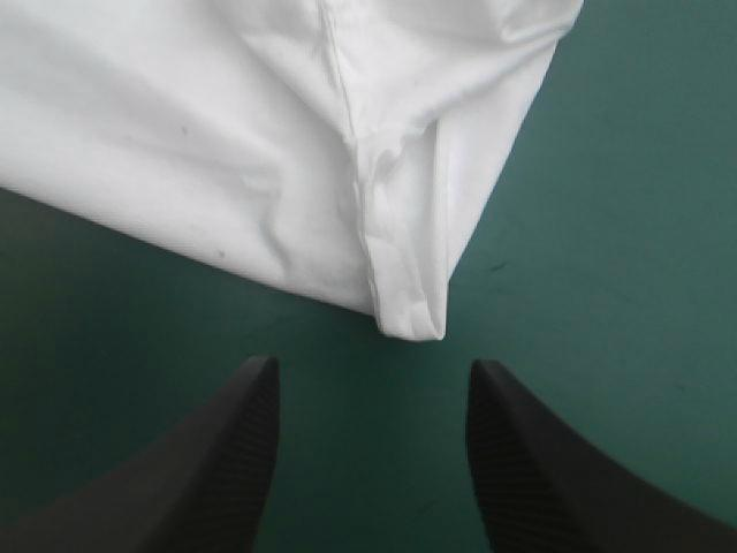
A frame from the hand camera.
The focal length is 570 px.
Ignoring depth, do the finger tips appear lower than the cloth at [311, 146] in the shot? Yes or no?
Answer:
Yes.
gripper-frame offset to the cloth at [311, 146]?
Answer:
It's 2.5 centimeters to the left, 2.9 centimeters up and 13.5 centimeters forward.
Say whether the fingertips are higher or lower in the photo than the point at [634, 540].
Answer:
The fingertips are higher in the photo.
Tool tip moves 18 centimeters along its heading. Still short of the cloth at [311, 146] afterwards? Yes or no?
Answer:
No
